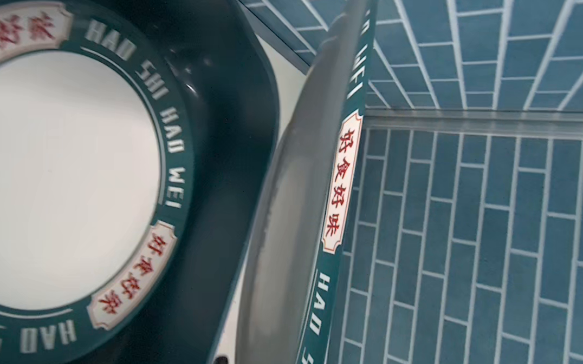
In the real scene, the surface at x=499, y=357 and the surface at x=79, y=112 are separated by 71.3 cm, point to point.
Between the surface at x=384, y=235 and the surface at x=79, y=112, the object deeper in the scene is the surface at x=384, y=235.
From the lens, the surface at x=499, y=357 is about 66.0 cm away.
